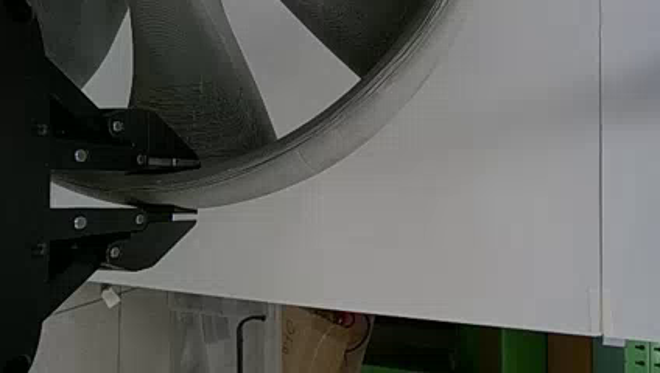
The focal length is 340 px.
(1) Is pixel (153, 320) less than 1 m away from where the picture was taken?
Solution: yes
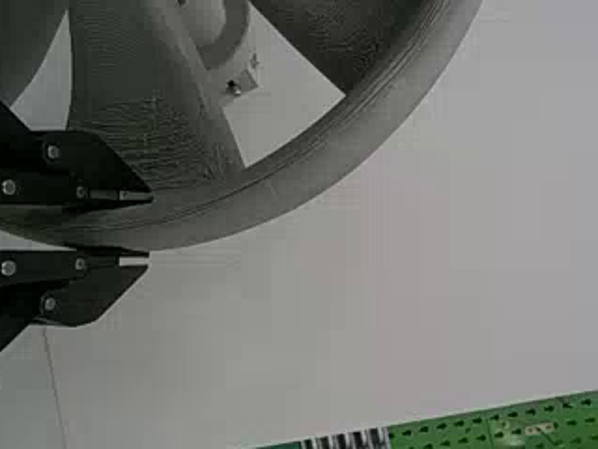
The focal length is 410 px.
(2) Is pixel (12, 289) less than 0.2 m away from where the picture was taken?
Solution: yes
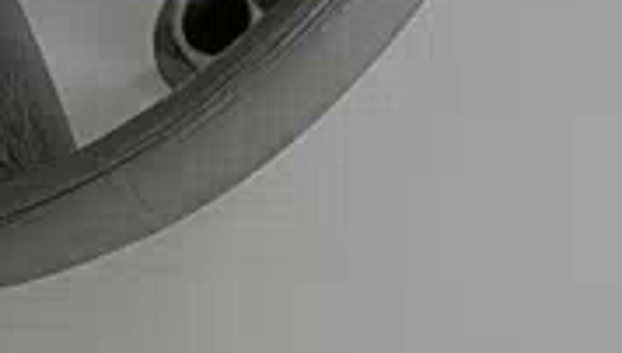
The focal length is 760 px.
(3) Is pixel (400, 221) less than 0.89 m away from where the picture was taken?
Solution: yes
